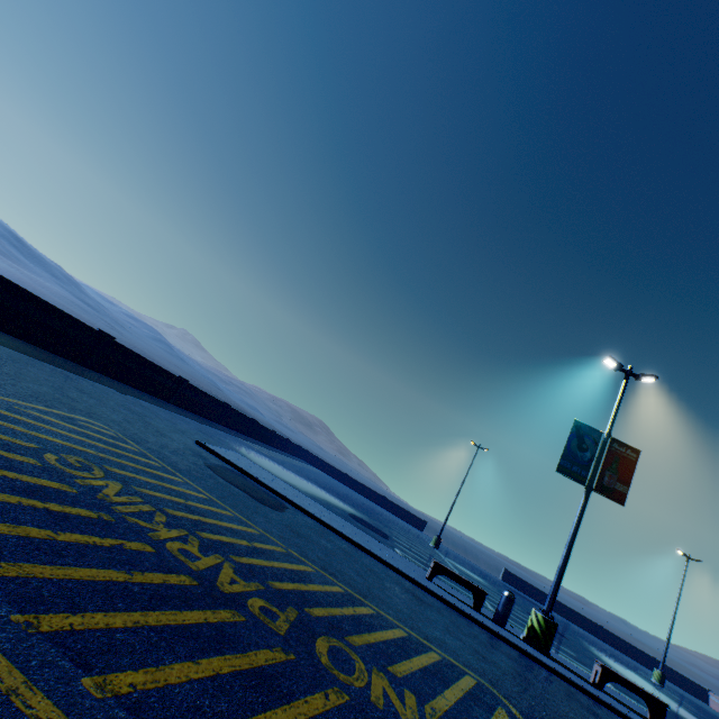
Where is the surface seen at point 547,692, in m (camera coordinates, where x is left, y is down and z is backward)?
(-3.74, 6.62, -7.14)

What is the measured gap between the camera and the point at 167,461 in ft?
24.7

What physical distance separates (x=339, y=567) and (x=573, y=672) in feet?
28.3

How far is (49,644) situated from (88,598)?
539 millimetres

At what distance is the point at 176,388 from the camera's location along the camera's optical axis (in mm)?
19719

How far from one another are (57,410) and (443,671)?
25.1 ft

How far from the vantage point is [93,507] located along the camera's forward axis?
152 inches

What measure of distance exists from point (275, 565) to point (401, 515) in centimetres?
4876

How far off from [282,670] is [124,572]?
1588 millimetres

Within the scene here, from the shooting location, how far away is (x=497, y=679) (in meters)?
6.13

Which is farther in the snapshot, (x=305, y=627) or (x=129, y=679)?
(x=305, y=627)

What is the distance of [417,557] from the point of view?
1659cm

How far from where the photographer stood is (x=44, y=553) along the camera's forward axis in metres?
2.75

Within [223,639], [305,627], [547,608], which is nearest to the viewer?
[223,639]

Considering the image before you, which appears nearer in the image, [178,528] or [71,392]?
[178,528]

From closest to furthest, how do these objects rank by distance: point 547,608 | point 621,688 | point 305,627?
1. point 305,627
2. point 547,608
3. point 621,688

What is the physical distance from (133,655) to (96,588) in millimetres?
686

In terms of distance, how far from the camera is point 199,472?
8188 millimetres

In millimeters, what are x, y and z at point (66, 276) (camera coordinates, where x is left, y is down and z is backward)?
(45028, -12705, -55312)

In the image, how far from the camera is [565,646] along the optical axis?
53.9ft

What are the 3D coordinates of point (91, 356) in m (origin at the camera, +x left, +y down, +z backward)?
(10.50, -0.11, -14.09)

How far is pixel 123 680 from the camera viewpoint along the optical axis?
2104 millimetres

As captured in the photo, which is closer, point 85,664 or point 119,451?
point 85,664
